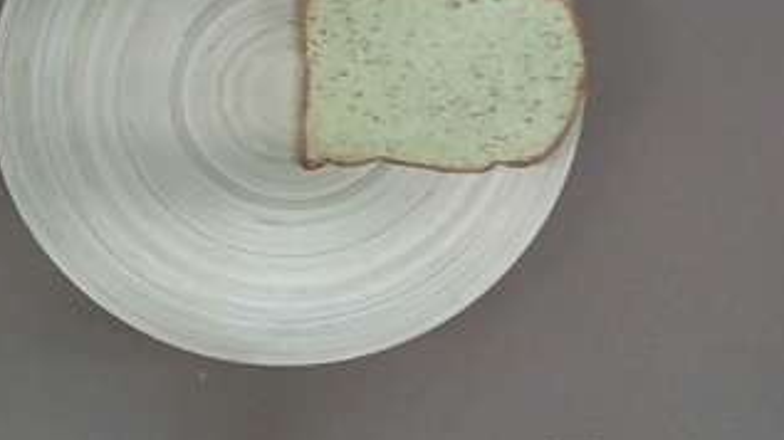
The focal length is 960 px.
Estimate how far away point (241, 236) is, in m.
0.532
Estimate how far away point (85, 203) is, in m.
0.503
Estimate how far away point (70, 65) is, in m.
0.481
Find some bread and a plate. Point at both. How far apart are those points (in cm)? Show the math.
Bread: at (438, 63), depth ≈ 48.2 cm
Plate: at (154, 122), depth ≈ 50.8 cm
Gap across the image ≈ 15.1 cm
Depth gap = 50.8 - 48.2 = 2.6 cm
Straight-line distance = sqrt(gap across the image^2 + depth gap^2) = sqrt(15.1^2 + 2.6^2) = 15.3 cm
